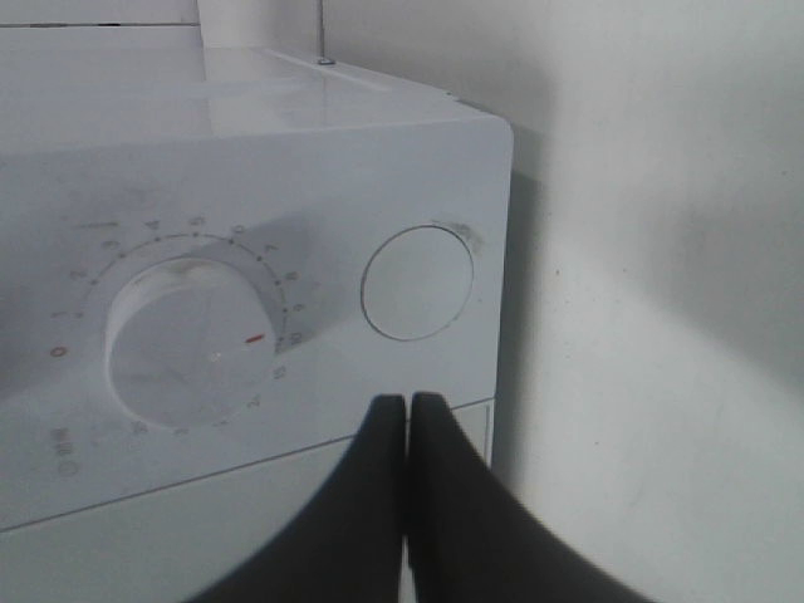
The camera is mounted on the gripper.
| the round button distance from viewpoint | 0.181 meters. |
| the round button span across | 0.036 meters. |
